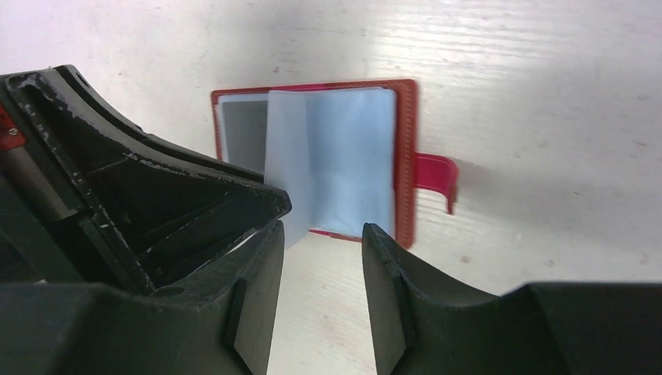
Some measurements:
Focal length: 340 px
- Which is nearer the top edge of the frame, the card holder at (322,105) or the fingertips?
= the card holder at (322,105)
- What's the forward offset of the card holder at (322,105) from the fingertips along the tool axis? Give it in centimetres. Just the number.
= 10.0
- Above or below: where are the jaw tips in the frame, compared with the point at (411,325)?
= above
